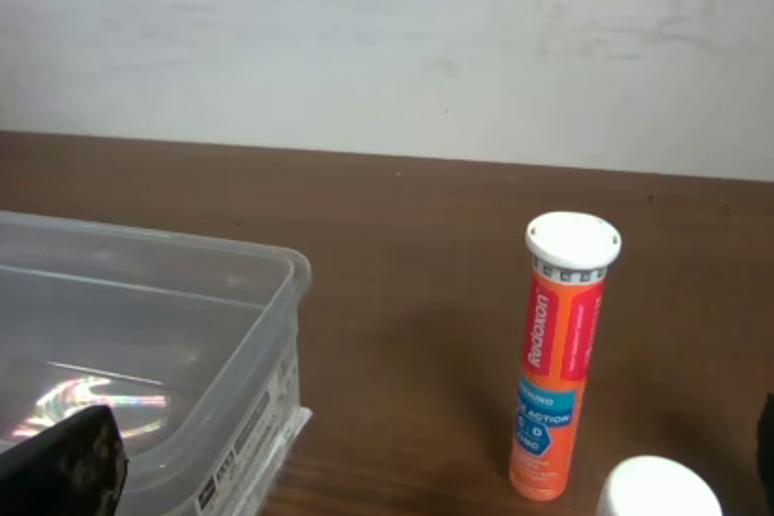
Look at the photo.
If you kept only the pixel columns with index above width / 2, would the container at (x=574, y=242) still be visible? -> Yes
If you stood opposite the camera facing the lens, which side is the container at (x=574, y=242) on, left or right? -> Left
